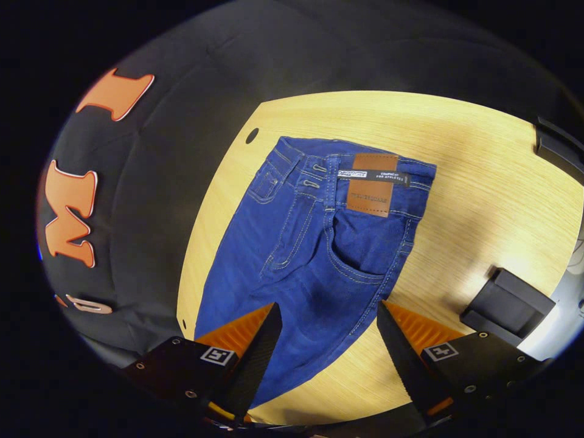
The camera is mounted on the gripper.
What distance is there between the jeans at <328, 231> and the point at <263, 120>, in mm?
I'd say 442 mm.
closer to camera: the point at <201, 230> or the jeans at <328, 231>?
The nearer one is the jeans at <328, 231>.
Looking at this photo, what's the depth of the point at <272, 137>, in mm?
The camera is 398 mm from the point at <272, 137>.
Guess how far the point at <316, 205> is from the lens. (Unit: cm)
20.3 cm.
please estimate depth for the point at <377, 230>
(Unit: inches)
Roughly 5.8 in from the viewpoint.
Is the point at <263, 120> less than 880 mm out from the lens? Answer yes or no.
Yes
